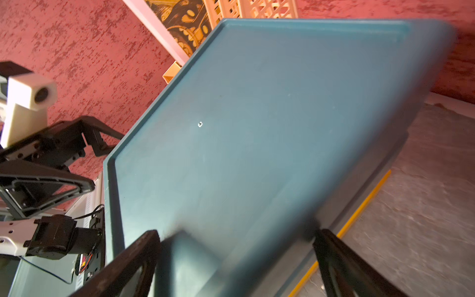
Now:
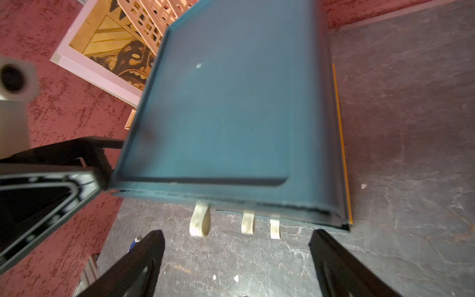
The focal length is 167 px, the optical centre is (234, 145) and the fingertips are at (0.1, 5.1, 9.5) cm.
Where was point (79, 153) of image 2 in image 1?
[81, 129]
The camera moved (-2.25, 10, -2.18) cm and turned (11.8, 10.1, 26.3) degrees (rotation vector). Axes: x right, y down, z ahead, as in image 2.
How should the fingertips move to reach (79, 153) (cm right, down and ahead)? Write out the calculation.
Same point in image 1: (81, 129)
Lens distortion: small
Without the rotation = (81, 129) rotated by (-11.8, -10.1, -26.3) degrees = (26, 259)
Disparity in y = 259 − 153 = 106 px
Pixels from centre = 259 − 145 = 114 px
Depth = (focal length × move down − pixels from centre × move ahead) / disparity = (167 × 10 − 114 × (-2.18)) / 106 = (1670 − (-248.52)) / 106 = 1918.52 / 106 = 18.1 cm
Right of the camera = (x − centre x) × depth / focal length = (79 − 234) × 18.1 / 167 = -16.8 cm
Down from the camera = (y − centre y) × depth / focal length = (153 − 145) × 18.1 / 167 = 0.9 cm
From the fingertips = (right, down, depth) − fingertips = (-16.8, 0.9, 18.1) − (0.1, 5.1, 9.5) = (-16.9, -4.2, 8.6) cm
Between the fingers? no
